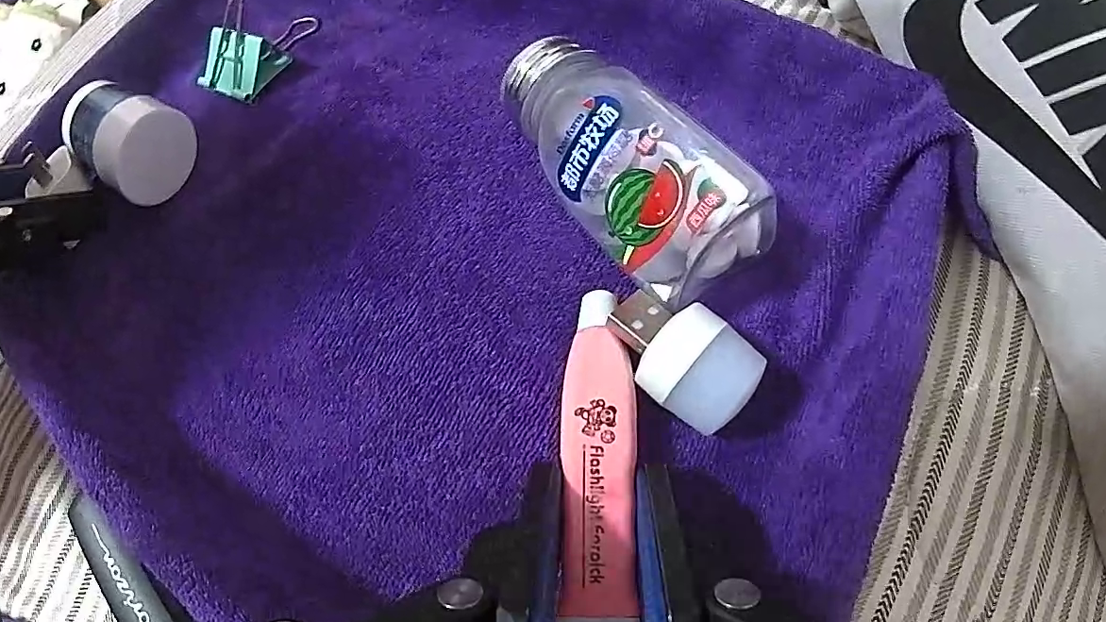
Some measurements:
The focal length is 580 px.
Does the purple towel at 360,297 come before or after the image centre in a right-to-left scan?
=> after
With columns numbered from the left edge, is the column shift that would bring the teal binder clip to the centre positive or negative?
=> positive
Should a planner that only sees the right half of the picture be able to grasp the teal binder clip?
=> no
